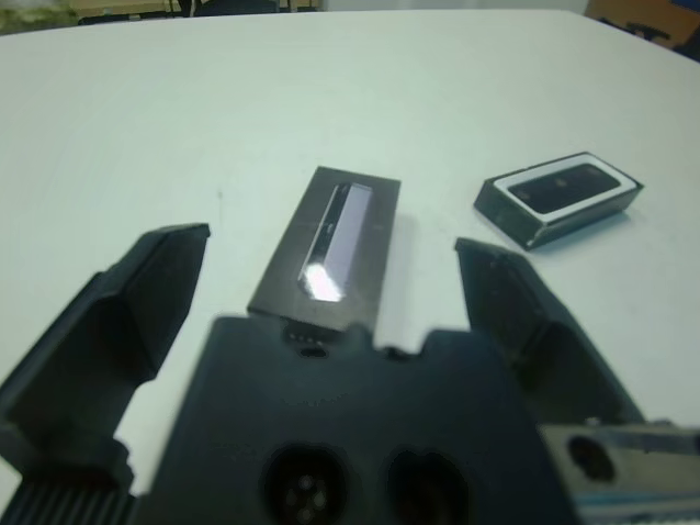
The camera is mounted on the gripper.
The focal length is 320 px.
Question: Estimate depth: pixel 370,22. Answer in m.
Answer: 0.541

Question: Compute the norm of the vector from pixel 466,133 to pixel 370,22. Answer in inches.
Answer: 14.8

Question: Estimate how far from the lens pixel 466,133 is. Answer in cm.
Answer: 30.2

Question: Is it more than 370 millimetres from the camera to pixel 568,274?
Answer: no

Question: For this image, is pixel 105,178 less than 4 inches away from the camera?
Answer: no

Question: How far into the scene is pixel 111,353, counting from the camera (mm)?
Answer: 68

